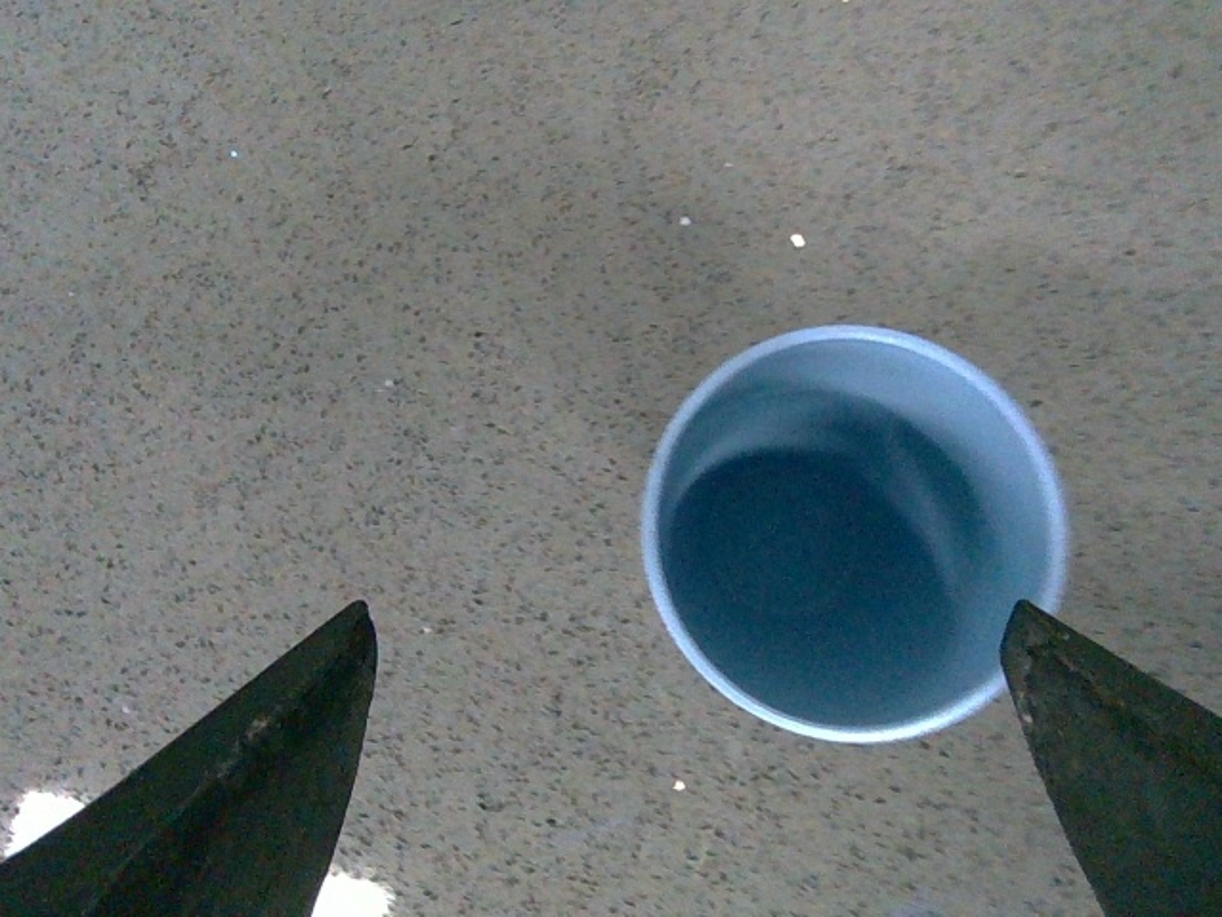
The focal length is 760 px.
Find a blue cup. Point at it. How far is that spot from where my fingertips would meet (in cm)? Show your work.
Where the fingertips would meet: at (677, 630), depth ≈ 10.2 cm
Blue cup: at (854, 514), depth ≈ 23.7 cm
Ahead = object depth - fingertip depth = 23.7 - 10.2 = 13.5 cm
Right of the fingertips ≈ 6.7 cm
Down from the fingertips ≈ -0.7 cm
Distance = √(ahead² + right² + down²) = √(13.5² + 6.7² + (-0.7)²) = 15.1 cm
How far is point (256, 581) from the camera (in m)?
0.254
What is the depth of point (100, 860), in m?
0.059
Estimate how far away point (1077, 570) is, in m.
0.230
